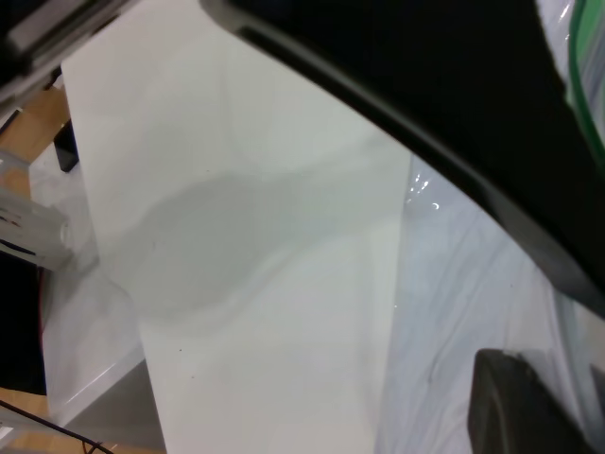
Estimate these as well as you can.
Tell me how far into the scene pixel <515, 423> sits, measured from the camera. 9.5cm
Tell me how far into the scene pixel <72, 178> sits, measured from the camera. 128.0cm
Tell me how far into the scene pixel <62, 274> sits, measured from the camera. 114.0cm
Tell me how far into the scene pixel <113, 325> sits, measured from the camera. 97.1cm
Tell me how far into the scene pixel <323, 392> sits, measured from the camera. 32.8cm
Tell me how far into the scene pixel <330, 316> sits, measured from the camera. 34.6cm
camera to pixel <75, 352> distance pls 101.1cm
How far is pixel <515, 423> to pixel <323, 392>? 24.1cm
